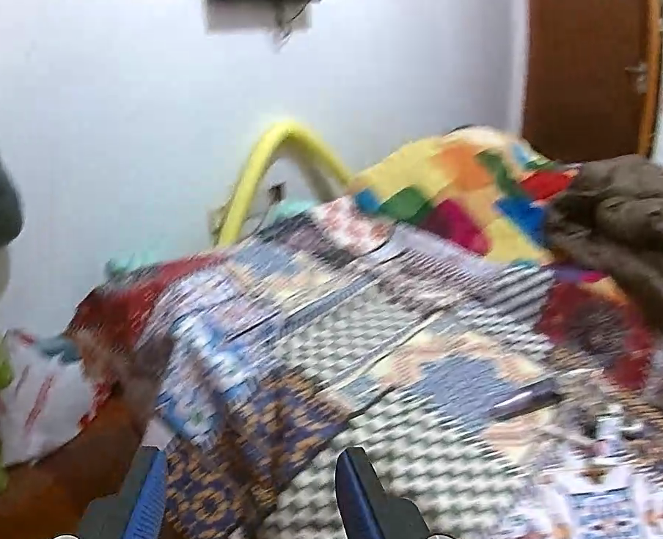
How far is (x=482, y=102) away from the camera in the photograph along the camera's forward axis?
2.502 metres

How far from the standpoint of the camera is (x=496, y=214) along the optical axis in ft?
2.858

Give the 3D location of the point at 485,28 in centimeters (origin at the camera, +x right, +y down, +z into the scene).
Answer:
(94.2, -141.9, 226.9)

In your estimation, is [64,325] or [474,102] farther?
[474,102]

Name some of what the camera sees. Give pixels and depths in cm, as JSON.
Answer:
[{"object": "patchwork bedspread", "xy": [405, 378], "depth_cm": 52.2}]

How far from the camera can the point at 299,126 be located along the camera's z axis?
1.534 meters

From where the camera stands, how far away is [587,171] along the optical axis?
0.778 metres

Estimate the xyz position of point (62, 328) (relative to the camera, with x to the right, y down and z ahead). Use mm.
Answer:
(-798, 155, 1174)

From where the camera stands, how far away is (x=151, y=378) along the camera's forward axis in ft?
1.847

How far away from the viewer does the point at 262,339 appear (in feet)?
1.827

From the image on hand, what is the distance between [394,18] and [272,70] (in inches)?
27.71

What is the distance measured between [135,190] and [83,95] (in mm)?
329

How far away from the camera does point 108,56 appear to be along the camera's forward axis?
1.015 metres

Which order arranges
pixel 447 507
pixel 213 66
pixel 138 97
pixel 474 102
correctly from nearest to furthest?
pixel 447 507, pixel 138 97, pixel 213 66, pixel 474 102

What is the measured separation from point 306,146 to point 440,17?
110.6 centimetres

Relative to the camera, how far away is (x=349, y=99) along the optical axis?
67.42 inches

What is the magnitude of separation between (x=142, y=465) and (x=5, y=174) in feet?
3.188

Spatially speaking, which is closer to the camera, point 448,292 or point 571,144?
point 448,292
